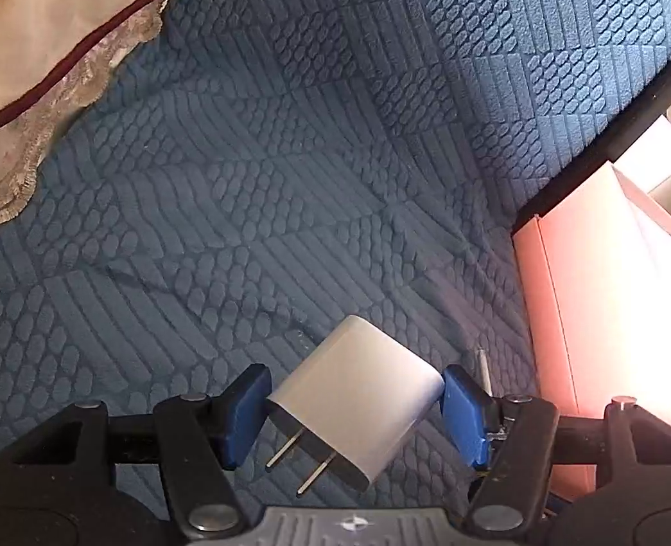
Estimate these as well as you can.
<question>What's the depth of pixel column 541, row 190 in this frame, in centimeters?</question>
<answer>Roughly 41 cm from the viewpoint.</answer>
<question>Pixel column 282, row 36 — depth, in centimeters?</question>
<answer>Its depth is about 33 cm.</answer>
<question>Compute the norm of the vector from pixel column 466, row 317 to pixel column 141, row 281. Report lengths in centimeters.</question>
<answer>Straight line: 22 cm.</answer>
<question>How far from the camera would you say pixel column 19, row 301 is, in centimeters?</question>
<answer>18 cm, roughly.</answer>
<question>I want to know how far pixel column 466, row 317 is from the camera. Report lengths in centimeters.</question>
<answer>The camera is 33 cm from pixel column 466, row 317.</answer>
<question>Roughly how far is pixel column 282, row 36 from pixel column 541, row 190 in the actual scene, in centimeters?</question>
<answer>Roughly 26 cm.</answer>
<question>Between pixel column 381, row 431 and pixel column 51, row 234, which is further from where the shot was taken?</question>
<answer>Pixel column 51, row 234, it's more distant.</answer>
<question>How far off is pixel column 141, row 281 from whoever took this picture, in centimeters?</question>
<answer>About 22 cm.</answer>
